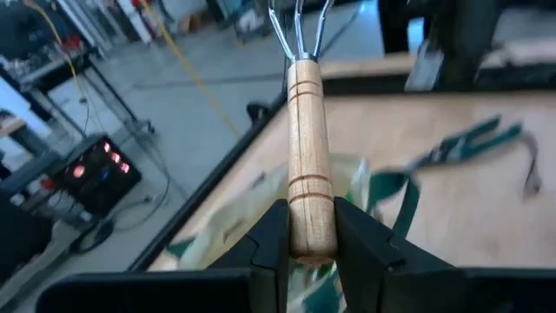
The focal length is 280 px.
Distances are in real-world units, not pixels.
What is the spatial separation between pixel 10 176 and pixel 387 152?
259.7cm

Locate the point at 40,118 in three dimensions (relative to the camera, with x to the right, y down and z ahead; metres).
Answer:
(-2.612, -0.441, 3.029)

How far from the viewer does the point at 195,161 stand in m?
2.35

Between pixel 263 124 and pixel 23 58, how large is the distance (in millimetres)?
2724

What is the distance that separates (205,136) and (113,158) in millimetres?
778

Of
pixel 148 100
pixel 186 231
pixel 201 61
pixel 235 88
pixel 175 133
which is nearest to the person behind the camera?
pixel 186 231

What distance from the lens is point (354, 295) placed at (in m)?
0.07

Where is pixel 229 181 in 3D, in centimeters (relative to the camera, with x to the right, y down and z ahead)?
(-9.9, 4.3, 55.1)

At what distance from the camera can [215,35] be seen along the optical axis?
18.049 ft

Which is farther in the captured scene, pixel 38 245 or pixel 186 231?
pixel 38 245

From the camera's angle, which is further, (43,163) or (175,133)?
(175,133)

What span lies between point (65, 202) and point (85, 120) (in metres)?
1.03

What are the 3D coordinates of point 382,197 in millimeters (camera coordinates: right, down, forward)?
(83, 31, 229)

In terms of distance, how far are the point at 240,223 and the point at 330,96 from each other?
44.8 centimetres

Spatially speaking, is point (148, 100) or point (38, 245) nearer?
point (38, 245)

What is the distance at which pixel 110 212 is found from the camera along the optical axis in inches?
86.75

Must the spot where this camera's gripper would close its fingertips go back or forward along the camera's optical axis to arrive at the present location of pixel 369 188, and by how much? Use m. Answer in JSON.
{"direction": "forward", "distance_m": 0.124}

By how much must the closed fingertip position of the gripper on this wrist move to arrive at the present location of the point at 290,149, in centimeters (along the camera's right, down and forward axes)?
(-0.6, -2.3, 0.3)

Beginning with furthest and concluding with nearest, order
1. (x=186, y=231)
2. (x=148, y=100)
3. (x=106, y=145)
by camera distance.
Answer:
(x=148, y=100) → (x=106, y=145) → (x=186, y=231)

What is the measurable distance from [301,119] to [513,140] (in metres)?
0.42

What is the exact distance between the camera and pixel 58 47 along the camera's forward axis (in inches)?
93.79

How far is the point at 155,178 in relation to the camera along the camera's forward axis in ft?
7.73

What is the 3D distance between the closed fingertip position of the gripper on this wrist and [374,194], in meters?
0.14

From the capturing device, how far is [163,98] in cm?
387.4

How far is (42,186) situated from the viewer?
7.449 feet

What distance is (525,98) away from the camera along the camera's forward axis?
1.451ft

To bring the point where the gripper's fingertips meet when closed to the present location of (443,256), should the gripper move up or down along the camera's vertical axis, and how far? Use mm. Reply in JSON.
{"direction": "down", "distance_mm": 90}
